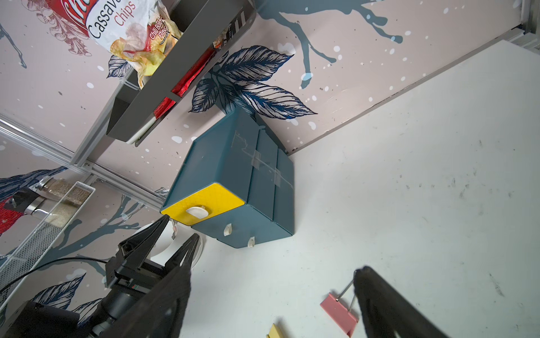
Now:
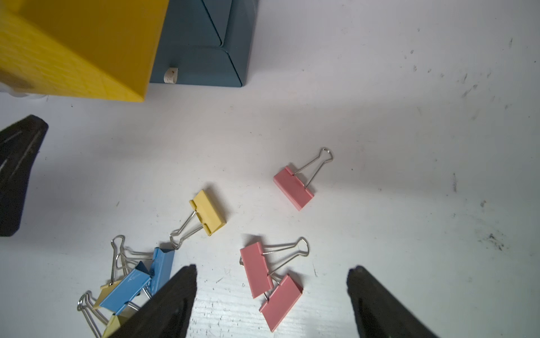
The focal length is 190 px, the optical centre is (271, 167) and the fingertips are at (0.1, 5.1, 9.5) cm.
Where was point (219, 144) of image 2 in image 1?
[282, 282]
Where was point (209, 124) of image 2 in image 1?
[275, 267]
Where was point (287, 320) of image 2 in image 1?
out of view
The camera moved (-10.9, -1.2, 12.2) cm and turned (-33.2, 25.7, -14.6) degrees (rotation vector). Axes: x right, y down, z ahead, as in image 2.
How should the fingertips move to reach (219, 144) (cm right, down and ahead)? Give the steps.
Match in image 1: (282, 282)
Lens distortion: small, but non-square pixels can throw off triangulation
Depth by eye: about 27.9 cm
Right of the camera: about -7.6 cm
Down from the camera: about -3.1 cm
Offset = (right, down, depth) - fingertips = (-7.6, -3.1, 27.9) - (0.1, 5.1, 9.5) = (-7.7, -8.2, 18.4) cm
Is that point where the fingertips would close? no
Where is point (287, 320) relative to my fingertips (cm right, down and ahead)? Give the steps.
Match in image 1: out of view, so can't triangulate
Depth by eye: about 22.5 cm
Right of the camera: about 1.9 cm
Down from the camera: about 17.0 cm
Offset = (right, down, depth) - fingertips = (1.9, 17.0, 22.5) - (0.1, 5.1, 9.5) = (1.8, 11.9, 13.0) cm
Is that point where the fingertips would close? no
